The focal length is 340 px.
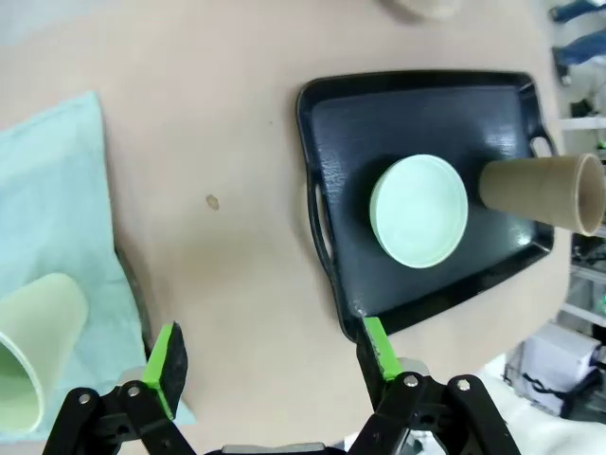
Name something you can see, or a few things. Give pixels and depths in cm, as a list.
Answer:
- mint bowl [418, 211]: 33.7 cm
- tan tumbler [540, 190]: 30.3 cm
- black tray [417, 114]: 37.7 cm

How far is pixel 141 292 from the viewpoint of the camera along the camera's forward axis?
324 mm

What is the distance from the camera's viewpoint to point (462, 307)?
0.442m

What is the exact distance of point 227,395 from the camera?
365mm

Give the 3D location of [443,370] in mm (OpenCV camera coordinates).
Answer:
(220, 201, 452)

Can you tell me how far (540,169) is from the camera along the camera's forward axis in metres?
0.306

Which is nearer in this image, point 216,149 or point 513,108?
point 216,149

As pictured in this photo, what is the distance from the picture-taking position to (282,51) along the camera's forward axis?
1.074 ft

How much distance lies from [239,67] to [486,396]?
0.339 metres

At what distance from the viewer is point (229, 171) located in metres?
0.331

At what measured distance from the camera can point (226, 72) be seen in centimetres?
31.6

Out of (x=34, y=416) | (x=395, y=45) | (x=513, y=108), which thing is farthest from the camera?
(x=513, y=108)

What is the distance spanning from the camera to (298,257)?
364 mm

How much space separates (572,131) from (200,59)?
239.8cm

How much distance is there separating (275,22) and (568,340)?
2.280 meters

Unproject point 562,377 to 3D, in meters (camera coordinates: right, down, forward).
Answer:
(1.600, 0.854, 1.483)

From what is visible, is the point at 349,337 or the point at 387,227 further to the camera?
the point at 349,337

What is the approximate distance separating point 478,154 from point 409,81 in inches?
5.72
